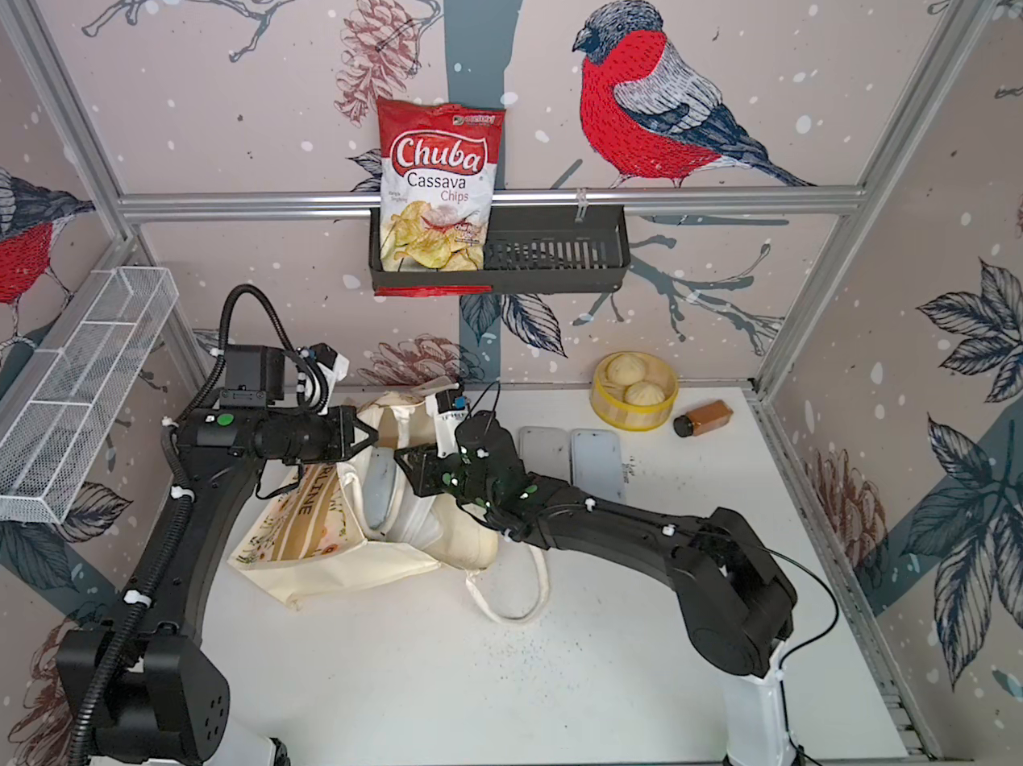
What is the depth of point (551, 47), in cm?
81.9
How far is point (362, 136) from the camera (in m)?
0.89
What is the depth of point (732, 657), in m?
0.53
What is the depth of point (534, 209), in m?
0.90
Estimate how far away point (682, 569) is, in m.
0.52
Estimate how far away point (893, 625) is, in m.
0.92
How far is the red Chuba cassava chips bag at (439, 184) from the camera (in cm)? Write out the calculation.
Real size: about 17.2 cm
Opposite edges: (381, 184), (497, 184)
Size in the image = 497 - 381 = 116 px
Focal length: about 590 px
Distance from the camera = focal length * real size / size in the image = 590 * 17.2 / 116 = 87.5 cm
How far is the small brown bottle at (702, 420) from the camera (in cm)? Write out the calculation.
Real size: about 12.7 cm
Opposite edges: (673, 429), (732, 410)
Size in the image = sqrt((732 - 673)^2 + (429 - 410)^2) = 62 px
Distance from the camera = focal length * real size / size in the image = 590 * 12.7 / 62 = 120.9 cm
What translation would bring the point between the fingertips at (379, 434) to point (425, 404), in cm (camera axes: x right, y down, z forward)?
6.1, -4.2, 1.9
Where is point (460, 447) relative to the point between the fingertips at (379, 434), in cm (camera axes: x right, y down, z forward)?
11.0, 1.6, -9.3
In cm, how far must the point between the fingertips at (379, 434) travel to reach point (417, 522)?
18.4
